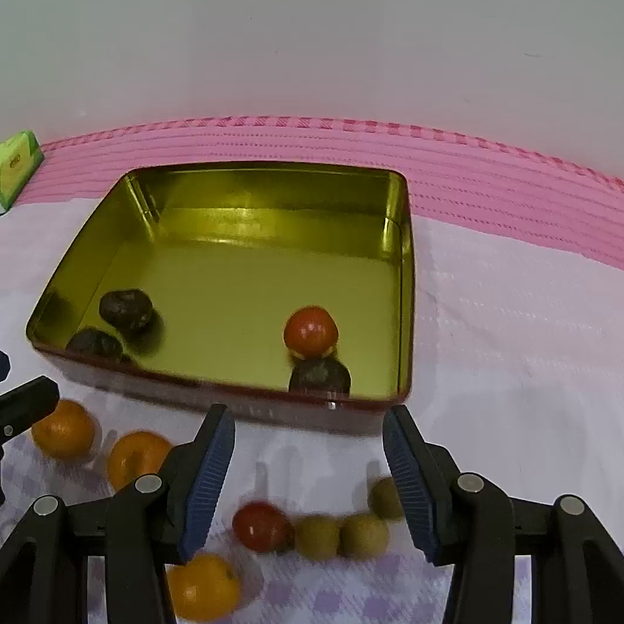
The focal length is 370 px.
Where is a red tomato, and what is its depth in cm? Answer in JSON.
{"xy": [311, 333], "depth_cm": 20.0}
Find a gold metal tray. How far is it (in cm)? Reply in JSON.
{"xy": [229, 248], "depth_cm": 27.4}
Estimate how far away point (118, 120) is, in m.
0.412
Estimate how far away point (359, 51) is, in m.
0.304
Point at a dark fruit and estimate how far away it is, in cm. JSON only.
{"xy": [314, 376], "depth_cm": 18.8}
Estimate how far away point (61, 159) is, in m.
0.405
